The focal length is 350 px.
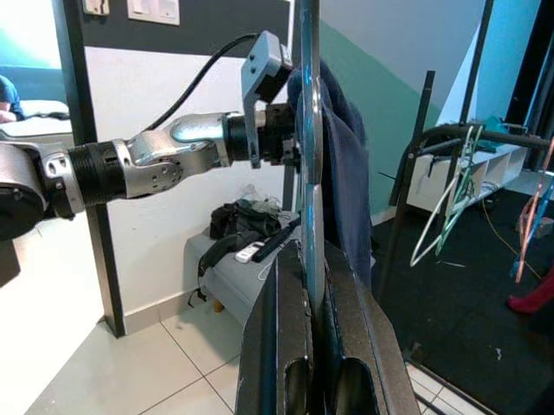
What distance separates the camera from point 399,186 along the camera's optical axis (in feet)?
2.479

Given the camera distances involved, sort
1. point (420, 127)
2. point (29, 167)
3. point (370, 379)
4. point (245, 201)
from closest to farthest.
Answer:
1. point (370, 379)
2. point (29, 167)
3. point (420, 127)
4. point (245, 201)

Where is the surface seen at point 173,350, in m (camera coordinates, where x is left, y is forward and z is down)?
(0.309, 1.083, 0.445)

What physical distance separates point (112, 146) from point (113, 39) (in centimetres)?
71.7

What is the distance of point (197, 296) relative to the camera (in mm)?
1178

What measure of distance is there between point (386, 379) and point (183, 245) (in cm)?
107.2

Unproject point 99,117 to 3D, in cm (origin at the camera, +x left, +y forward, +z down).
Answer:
(45.1, 91.2, -22.3)

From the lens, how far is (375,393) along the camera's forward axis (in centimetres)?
6.1

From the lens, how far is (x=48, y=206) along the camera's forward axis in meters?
0.293

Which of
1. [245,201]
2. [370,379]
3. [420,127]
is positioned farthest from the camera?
[245,201]

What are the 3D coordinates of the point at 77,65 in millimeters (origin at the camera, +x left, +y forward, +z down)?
(481, 867, -338)

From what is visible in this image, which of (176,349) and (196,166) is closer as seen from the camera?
(196,166)

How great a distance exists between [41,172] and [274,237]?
780mm

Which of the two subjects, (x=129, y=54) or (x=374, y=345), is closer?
(x=374, y=345)

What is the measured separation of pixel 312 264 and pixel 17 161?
28.7cm

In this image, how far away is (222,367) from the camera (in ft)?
3.417

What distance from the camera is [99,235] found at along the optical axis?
96.2 centimetres

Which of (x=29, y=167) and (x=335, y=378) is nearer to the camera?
(x=335, y=378)

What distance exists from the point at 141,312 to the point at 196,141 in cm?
92.0

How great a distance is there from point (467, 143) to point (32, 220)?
2.199 ft

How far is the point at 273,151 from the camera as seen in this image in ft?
1.129

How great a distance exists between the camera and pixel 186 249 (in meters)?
1.096

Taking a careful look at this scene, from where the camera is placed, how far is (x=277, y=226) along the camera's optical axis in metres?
1.055
